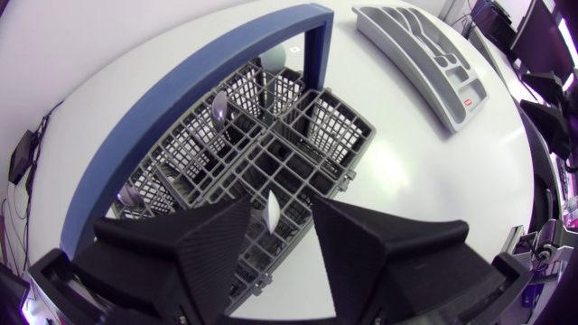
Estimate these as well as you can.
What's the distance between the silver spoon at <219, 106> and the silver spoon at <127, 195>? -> About 110 mm
